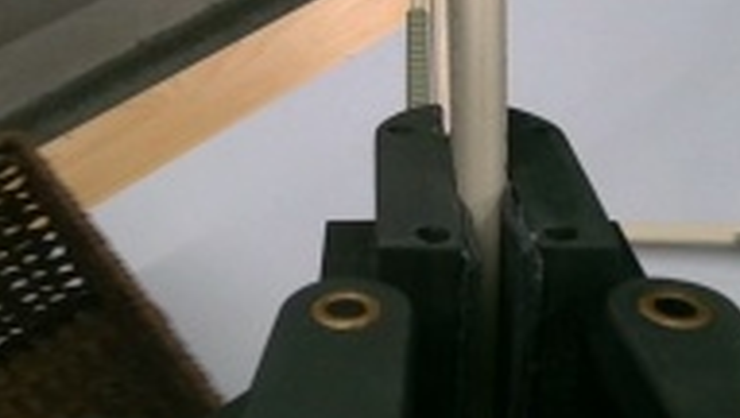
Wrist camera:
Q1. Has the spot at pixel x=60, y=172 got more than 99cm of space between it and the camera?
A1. No.

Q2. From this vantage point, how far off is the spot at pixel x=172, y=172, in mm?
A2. 510mm.

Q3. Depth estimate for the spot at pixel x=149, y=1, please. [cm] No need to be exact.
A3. 167cm.

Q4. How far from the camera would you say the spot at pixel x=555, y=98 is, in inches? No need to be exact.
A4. 21in.

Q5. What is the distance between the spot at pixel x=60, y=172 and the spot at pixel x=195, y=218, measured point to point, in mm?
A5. 120mm.

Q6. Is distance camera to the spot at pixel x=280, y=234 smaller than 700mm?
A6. Yes.

